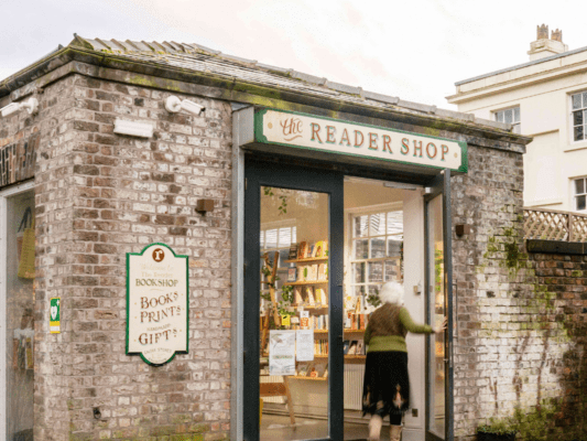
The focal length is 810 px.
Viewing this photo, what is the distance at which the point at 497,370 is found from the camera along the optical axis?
9.35m

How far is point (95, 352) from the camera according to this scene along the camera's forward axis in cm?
654

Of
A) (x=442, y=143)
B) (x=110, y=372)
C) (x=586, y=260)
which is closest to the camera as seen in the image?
(x=110, y=372)

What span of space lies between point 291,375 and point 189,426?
1229 millimetres

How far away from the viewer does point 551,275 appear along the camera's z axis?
10031mm

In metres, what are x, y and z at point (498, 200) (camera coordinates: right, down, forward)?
(2.42, -0.24, 9.61)

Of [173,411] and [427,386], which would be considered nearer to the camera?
[173,411]

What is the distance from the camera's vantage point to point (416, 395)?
8.91 m

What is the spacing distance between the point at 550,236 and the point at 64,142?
20.8ft

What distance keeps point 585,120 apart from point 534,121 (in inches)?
51.6

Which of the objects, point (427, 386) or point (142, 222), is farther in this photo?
point (427, 386)

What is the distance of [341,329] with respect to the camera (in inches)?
314

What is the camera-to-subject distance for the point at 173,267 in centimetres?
702

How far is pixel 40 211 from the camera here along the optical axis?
276 inches

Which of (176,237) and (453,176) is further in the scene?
(453,176)

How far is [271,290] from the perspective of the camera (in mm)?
7787

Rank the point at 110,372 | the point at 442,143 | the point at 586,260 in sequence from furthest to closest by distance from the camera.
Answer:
the point at 586,260 > the point at 442,143 > the point at 110,372

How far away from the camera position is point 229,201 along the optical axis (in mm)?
7438

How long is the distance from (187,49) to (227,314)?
3350mm

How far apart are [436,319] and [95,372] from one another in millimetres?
3693

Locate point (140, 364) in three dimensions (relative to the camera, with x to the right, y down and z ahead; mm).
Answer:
(-1268, 1190, 6756)

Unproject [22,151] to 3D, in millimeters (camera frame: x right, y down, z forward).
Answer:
(-2462, -626, 7421)

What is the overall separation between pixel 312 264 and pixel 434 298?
1524 mm
